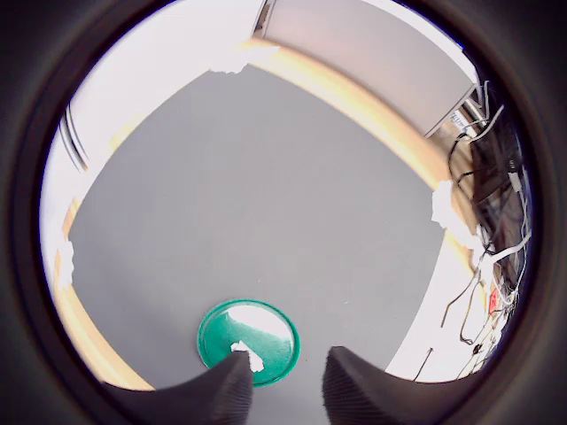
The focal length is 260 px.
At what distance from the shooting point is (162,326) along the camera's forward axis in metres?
0.170

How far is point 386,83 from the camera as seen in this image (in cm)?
28.0

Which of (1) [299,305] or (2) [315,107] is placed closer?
(1) [299,305]

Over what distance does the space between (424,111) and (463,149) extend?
0.608 ft

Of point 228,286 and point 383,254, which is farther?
point 383,254

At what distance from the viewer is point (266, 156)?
9.37 inches

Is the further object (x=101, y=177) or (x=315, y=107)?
(x=315, y=107)

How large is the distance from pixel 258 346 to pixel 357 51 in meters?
0.383

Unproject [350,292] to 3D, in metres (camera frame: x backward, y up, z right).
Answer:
(-0.214, -0.066, 0.058)

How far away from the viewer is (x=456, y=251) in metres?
0.259

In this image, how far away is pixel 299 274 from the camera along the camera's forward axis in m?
0.210

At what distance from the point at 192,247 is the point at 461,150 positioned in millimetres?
482

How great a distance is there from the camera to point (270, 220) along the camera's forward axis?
220mm

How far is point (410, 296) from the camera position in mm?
224

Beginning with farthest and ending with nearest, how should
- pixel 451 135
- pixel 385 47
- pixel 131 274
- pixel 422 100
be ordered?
pixel 451 135 → pixel 422 100 → pixel 385 47 → pixel 131 274

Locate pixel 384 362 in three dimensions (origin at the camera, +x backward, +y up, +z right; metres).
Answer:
(-0.195, -0.152, 0.104)

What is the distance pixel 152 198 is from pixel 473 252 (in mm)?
428

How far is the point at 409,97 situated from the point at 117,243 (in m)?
0.411

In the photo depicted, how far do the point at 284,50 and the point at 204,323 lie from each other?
1.298 ft

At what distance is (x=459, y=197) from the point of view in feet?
0.961

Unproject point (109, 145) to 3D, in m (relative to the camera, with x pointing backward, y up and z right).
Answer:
(-0.207, 0.093, -0.222)

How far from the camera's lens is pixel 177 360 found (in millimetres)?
160

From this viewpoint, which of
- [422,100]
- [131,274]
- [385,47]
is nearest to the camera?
[131,274]
